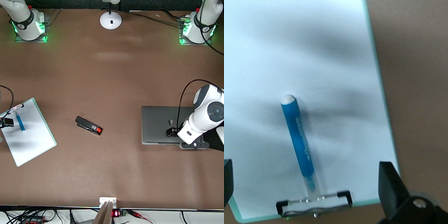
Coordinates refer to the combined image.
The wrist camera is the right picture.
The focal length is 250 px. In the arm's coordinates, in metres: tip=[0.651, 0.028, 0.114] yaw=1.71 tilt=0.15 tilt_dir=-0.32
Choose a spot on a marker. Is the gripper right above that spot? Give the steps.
Marker: at (297, 140)
Where the gripper would land: (320, 104)
Gap right in the image: about -0.025 m
Gap up in the image: about -0.037 m
Image right, in the arm's axes = (cos(yaw), sin(yaw)) = (cos(1.71), sin(1.71)) = (-0.139, 0.990)
Image up, in the arm's axes = (-sin(yaw), cos(yaw)) = (-0.990, -0.139)
Move = gap right * image right + gap up * image up = -0.025 * (-0.139, 0.990) + (-0.037) * (-0.990, -0.139) = (0.040, -0.020) m
Target = tip + move = (0.651, 0.028) + (0.040, -0.020) = (0.691, 0.008) m
Length of the move = sqrt(0.040^2 + (-0.020)^2) = 0.045 m
Lined up (within 0.02 m)? 0.045 >= 0.02, so no
